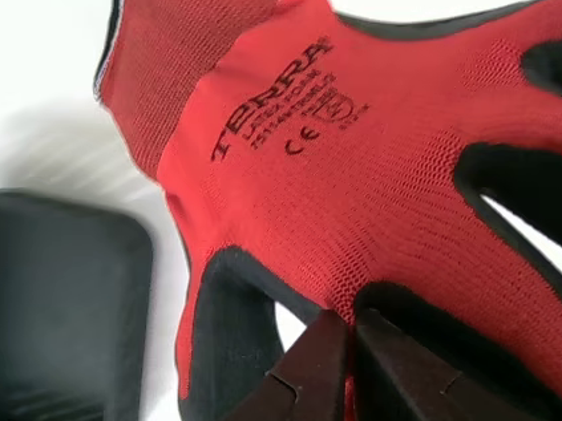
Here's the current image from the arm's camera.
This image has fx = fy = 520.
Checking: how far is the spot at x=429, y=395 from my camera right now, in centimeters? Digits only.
6
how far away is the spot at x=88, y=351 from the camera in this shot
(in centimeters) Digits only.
33
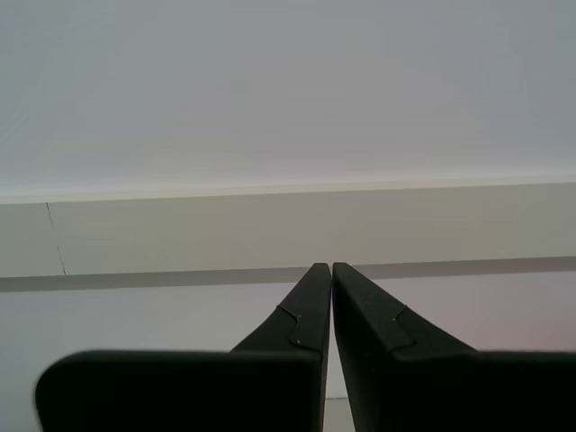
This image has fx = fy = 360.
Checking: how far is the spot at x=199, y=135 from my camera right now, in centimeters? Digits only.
42
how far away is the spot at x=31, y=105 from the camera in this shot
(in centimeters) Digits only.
40
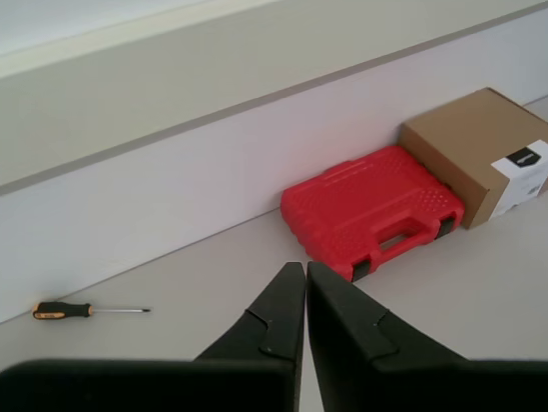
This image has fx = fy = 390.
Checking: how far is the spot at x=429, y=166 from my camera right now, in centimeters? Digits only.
62
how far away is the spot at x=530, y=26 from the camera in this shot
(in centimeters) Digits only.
64
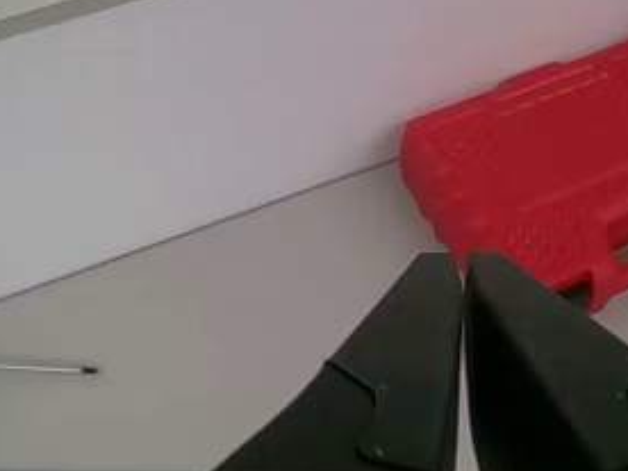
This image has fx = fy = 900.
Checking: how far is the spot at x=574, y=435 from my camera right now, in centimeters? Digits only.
6
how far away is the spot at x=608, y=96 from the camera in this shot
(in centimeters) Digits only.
61
